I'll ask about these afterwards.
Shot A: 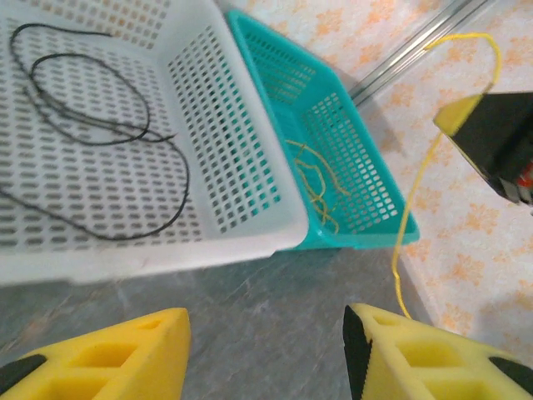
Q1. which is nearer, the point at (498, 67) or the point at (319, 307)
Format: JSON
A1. {"estimate": "point at (319, 307)"}

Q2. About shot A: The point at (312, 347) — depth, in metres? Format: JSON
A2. {"estimate_m": 0.374}

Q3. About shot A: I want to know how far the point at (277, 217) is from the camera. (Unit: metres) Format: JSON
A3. {"estimate_m": 0.307}

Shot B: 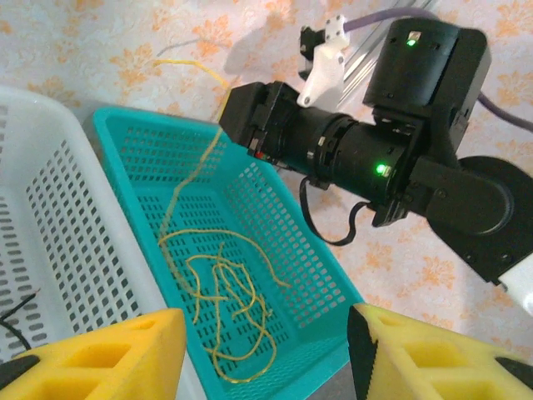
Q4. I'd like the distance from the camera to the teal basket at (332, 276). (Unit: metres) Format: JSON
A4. {"estimate_m": 0.438}

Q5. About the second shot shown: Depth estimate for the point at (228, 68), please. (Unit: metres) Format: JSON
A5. {"estimate_m": 0.433}

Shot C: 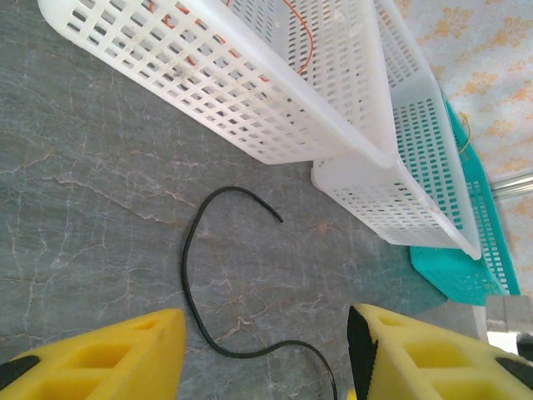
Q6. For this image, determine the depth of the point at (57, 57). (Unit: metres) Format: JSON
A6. {"estimate_m": 0.188}

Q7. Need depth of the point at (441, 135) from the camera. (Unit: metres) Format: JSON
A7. {"estimate_m": 0.507}

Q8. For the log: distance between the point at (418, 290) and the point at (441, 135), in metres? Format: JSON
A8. {"estimate_m": 0.245}

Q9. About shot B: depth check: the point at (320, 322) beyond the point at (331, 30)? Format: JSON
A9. {"estimate": true}

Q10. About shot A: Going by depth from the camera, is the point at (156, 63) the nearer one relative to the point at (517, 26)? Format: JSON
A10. {"estimate": true}

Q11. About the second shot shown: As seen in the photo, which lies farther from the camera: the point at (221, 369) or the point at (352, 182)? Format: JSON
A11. {"estimate": "point at (221, 369)"}

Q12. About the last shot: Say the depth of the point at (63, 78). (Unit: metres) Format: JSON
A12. {"estimate_m": 0.187}

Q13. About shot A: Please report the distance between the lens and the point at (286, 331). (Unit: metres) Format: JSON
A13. {"estimate_m": 0.361}

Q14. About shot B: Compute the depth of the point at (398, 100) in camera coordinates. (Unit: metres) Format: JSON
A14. {"estimate_m": 0.215}

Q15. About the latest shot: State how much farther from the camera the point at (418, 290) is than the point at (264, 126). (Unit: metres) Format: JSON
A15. {"estimate_m": 0.281}

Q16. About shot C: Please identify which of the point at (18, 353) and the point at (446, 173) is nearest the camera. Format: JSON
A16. {"estimate": "point at (18, 353)"}

